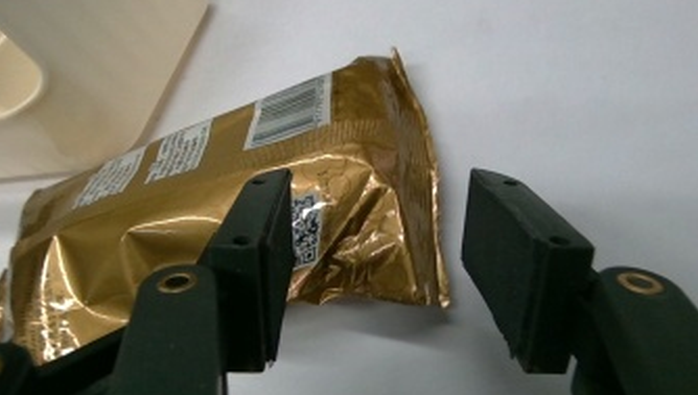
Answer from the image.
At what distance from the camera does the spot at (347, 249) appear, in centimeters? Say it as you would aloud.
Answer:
ten centimetres
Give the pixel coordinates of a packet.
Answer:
(157, 220)
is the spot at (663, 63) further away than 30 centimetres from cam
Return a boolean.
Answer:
false
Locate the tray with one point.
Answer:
(76, 32)
